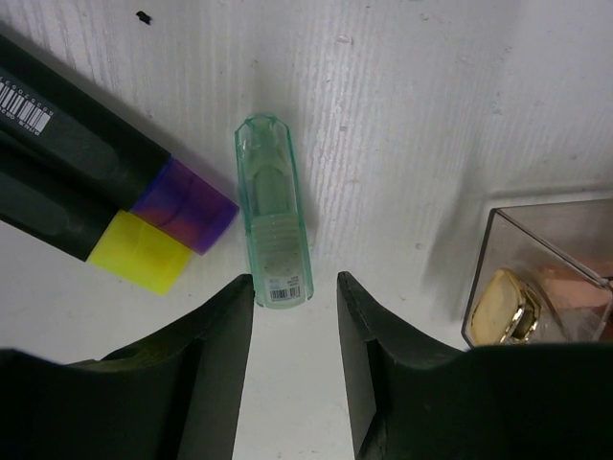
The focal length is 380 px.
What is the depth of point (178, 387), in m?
0.064
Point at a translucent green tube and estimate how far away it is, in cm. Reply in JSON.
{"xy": [271, 220], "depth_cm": 15.1}
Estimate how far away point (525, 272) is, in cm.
15.6
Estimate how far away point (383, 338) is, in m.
0.082
